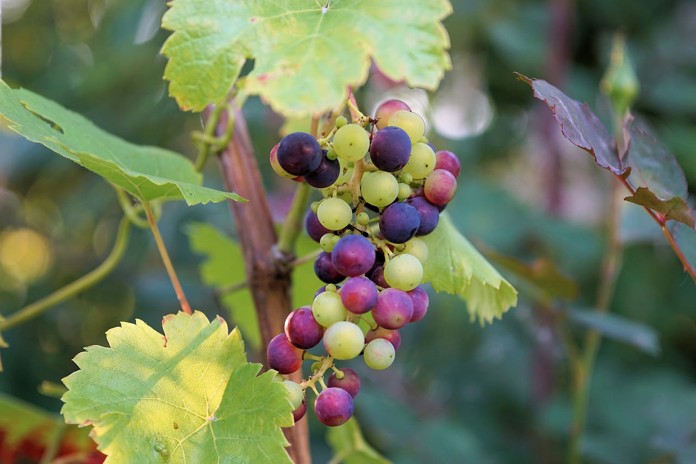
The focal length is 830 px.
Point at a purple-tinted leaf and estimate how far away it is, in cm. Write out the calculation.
Position in the image: (579, 125)
Opposite edges: (516, 72), (628, 174)
Apparent span = √((628 − 516)² + (174 − 72)²) = 151 px
True span ≈ 5.4 cm
Distance from the camera = focal length × true span / apparent span = 830 × 5.4 / 151 = 29.7 cm
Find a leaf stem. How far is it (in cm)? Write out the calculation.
Position in the image: (166, 260)
Opposite edges: (144, 203), (188, 314)
Apparent span = √((188 − 144)² + (314 − 203)²) = 119 px
True span ≈ 4.6 cm
Distance from the camera = focal length × true span / apparent span = 830 × 4.6 / 119 = 32.1 cm
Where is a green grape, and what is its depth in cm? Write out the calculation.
Position in the image: (343, 340)
Opposite edges: (323, 338), (364, 342)
Apparent span = √((364 − 323)² + (342 − 338)²) = 41 px
True span ≈ 1.3 cm
Distance from the camera = focal length × true span / apparent span = 830 × 1.3 / 41 = 26.3 cm
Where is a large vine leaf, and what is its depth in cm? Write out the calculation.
Position in the image: (465, 273)
Opposite edges: (429, 234), (503, 312)
Apparent span = √((503 − 429)² + (312 − 234)²) = 108 px
True span ≈ 4.2 cm
Distance from the camera = focal length × true span / apparent span = 830 × 4.2 / 108 = 32.3 cm
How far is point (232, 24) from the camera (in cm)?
26.9
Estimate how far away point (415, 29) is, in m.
0.260
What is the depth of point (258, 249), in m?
0.334
